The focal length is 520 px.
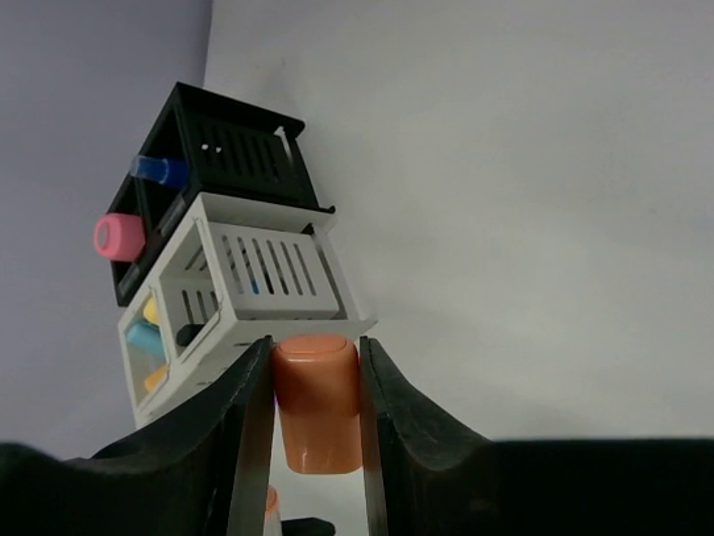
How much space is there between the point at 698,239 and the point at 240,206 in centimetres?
28.7

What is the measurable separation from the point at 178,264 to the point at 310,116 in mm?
194

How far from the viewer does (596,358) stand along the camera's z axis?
0.284m

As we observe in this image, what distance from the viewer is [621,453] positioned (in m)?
0.034

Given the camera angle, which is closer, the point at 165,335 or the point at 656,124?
the point at 656,124

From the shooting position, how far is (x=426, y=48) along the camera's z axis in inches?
15.52

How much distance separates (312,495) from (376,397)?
1.286 ft

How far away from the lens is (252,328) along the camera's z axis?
333 millimetres

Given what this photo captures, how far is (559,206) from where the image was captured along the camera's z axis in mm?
308

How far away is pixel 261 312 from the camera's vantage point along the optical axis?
347 millimetres

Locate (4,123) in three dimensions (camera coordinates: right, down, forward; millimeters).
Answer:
(-377, -155, 541)

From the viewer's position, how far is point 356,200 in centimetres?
43.7

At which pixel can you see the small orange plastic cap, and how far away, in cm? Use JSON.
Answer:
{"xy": [315, 424], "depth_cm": 13.9}

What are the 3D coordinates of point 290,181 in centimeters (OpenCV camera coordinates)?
(-5.8, -7.5, 45.0)

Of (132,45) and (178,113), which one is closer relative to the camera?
(178,113)

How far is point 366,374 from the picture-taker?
0.113 metres

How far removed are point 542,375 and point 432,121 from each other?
7.63 inches

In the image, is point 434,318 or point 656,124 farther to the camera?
point 434,318
